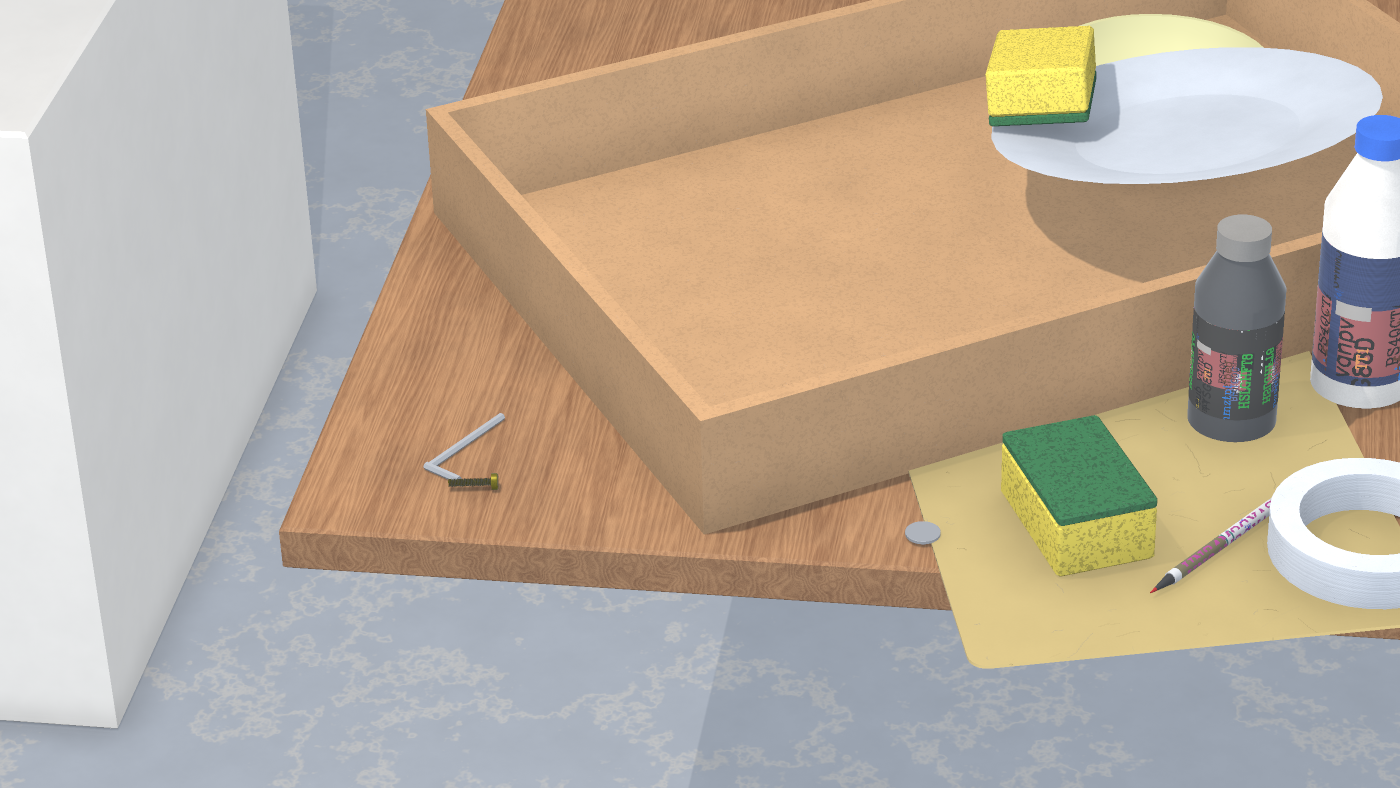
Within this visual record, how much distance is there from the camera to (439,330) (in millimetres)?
2081

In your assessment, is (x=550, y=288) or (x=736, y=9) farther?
(x=736, y=9)

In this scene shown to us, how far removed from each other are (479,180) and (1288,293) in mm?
491

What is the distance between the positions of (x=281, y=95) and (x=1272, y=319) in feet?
6.488

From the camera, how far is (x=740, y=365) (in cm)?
203.4

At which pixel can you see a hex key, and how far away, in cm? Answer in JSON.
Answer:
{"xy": [458, 447], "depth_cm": 196.9}

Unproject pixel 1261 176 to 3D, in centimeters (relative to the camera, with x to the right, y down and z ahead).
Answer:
(36.0, -13.9, 220.5)

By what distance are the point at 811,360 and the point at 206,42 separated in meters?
1.528

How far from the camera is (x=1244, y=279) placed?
1904mm

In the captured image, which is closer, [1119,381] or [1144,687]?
[1119,381]

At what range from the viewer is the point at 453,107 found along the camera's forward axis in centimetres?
216.1

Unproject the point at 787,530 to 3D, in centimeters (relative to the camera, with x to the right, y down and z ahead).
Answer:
(4.8, 7.5, 189.7)

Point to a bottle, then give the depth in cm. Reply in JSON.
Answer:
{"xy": [1361, 275], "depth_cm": 193.3}

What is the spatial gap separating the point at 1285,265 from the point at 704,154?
43.2 cm

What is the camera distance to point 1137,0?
235.5 cm

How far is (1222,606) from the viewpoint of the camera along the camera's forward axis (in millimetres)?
1825

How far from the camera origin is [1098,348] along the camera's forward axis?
1957 millimetres

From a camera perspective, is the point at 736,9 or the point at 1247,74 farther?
the point at 736,9

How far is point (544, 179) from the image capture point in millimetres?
2213
